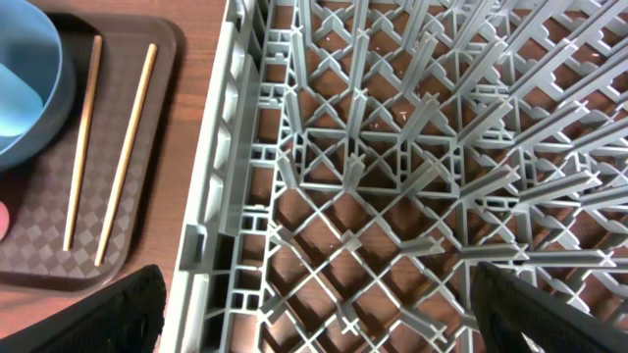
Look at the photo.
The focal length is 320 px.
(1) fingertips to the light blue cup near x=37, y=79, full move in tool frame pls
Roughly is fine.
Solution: 31 cm to the left / 2 cm up / 29 cm forward.
